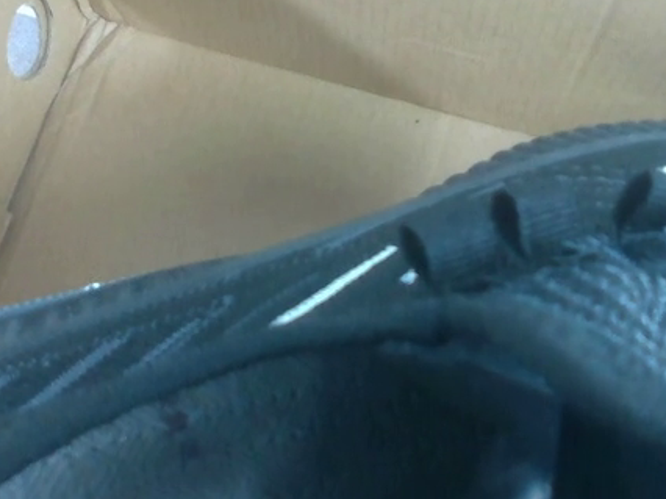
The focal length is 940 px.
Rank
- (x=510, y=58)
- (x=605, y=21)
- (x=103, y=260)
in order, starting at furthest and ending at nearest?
(x=103, y=260), (x=510, y=58), (x=605, y=21)

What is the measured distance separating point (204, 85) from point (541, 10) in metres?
0.138

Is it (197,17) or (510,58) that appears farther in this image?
(197,17)

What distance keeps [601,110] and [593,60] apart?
0.032 m

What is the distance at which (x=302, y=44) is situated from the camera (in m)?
0.342

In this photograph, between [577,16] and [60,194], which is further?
[60,194]

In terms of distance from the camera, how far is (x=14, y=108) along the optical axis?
0.333 metres

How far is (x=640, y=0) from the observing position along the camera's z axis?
0.857 ft

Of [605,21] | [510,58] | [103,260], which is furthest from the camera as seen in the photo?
[103,260]

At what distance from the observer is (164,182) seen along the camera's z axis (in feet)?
1.160

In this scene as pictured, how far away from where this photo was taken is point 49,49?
0.345 m

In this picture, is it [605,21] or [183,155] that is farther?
[183,155]

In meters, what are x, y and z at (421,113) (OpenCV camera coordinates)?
(0.033, -0.051, 0.357)

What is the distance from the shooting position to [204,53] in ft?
1.204

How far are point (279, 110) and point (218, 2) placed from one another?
48 mm

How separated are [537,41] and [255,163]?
4.44 inches

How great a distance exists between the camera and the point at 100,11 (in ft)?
1.194

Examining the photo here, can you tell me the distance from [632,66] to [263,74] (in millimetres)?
137

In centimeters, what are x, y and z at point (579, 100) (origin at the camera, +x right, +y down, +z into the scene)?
(8.1, -4.9, 32.0)

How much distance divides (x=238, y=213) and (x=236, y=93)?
1.90 inches

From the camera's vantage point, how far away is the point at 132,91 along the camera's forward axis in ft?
1.194

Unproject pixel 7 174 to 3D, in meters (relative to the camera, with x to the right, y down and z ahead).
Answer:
(-0.119, -0.028, 0.341)

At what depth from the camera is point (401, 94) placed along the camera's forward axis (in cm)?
35.5
